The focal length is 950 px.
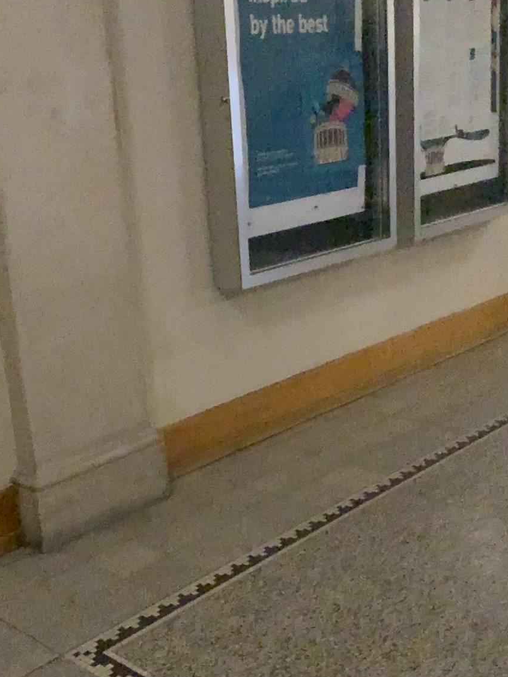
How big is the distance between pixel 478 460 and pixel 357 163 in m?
1.49

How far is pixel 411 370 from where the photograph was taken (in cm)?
495

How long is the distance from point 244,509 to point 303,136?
1646 mm

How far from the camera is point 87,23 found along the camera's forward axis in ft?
10.5

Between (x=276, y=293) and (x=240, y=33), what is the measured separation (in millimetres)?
1123

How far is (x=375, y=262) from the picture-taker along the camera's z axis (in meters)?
4.72

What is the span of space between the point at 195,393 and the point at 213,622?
1.34 m

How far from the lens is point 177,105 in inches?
145

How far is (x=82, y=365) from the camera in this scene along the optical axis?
132 inches

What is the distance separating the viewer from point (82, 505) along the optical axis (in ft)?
11.1

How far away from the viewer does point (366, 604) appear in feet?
9.23

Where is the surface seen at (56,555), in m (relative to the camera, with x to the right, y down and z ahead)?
(-0.68, 0.75, 3.24)

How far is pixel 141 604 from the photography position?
2890mm

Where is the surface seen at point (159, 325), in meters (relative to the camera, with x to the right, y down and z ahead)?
(-0.37, -0.05, 3.76)

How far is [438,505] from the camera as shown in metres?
3.45

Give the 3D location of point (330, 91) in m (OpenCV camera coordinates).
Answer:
(0.33, -1.07, 4.23)

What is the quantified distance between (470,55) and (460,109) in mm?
291
